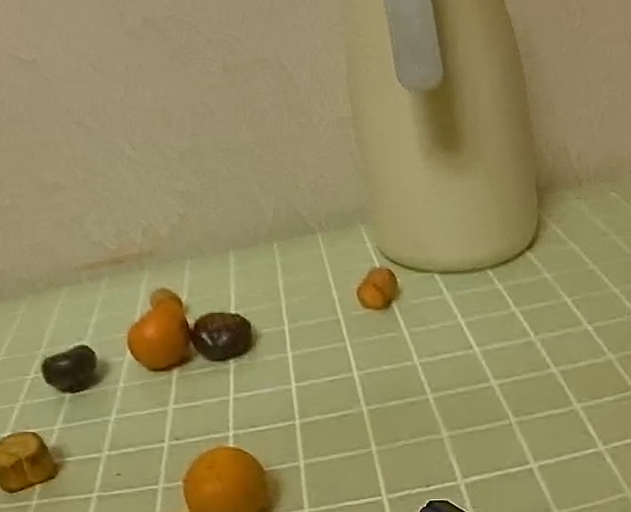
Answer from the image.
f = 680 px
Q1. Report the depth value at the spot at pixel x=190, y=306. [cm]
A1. 50.2 cm.

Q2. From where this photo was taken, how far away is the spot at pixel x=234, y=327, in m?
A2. 0.431 m.

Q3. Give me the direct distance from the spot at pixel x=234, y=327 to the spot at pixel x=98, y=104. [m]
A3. 0.239 m.

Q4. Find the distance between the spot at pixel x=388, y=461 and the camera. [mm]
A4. 329 mm.

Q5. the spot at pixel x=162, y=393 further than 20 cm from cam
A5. Yes.

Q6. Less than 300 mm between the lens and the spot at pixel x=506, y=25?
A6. No.

